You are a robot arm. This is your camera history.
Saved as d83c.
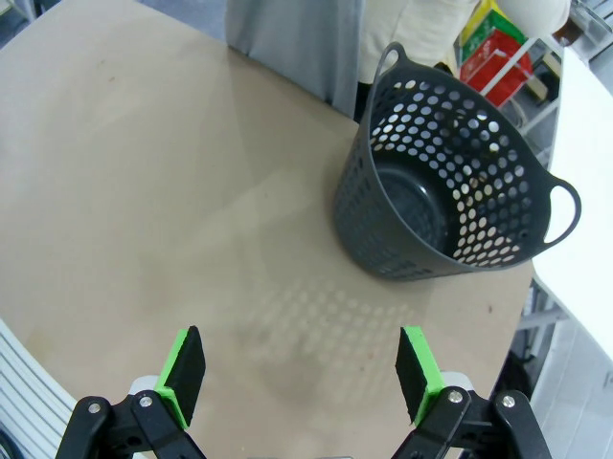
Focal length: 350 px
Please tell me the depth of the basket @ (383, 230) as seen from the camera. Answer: roughly 33.6 cm
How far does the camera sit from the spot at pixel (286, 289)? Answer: roughly 45.3 cm
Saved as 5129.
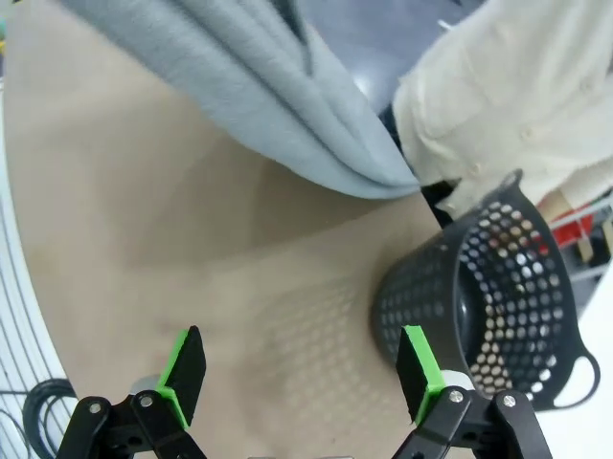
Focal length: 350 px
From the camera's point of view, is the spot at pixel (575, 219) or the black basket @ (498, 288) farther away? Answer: the spot at pixel (575, 219)
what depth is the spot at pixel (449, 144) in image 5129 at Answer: roughly 52.2 cm
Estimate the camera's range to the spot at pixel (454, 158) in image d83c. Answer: roughly 46.8 cm
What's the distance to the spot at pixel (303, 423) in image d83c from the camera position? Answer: roughly 40.6 cm
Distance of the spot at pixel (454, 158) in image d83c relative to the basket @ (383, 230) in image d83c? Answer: roughly 22.1 cm
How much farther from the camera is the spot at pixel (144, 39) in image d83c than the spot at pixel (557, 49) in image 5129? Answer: 21.3 cm
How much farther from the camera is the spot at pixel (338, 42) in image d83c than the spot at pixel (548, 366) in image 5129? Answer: 8.1 cm
